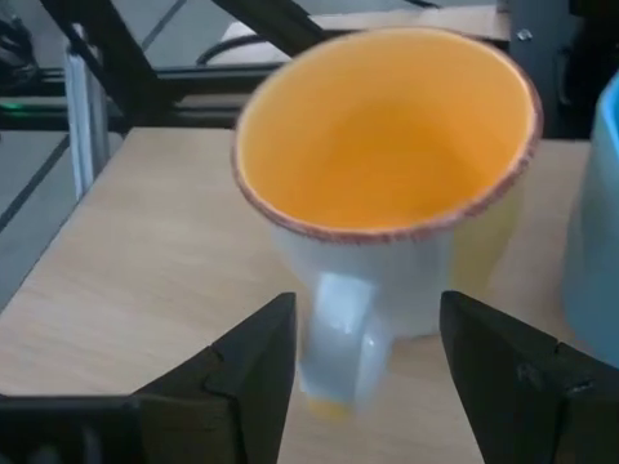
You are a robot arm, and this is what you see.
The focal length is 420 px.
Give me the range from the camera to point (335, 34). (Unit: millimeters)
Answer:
Approximately 394 mm.
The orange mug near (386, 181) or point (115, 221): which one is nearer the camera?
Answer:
The orange mug near (386, 181).
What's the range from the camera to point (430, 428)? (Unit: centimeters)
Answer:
Approximately 16.1 cm.
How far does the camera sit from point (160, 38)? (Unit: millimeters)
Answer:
Approximately 2060 mm.
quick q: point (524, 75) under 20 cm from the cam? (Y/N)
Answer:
Y.
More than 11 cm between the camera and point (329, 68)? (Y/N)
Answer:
Y.
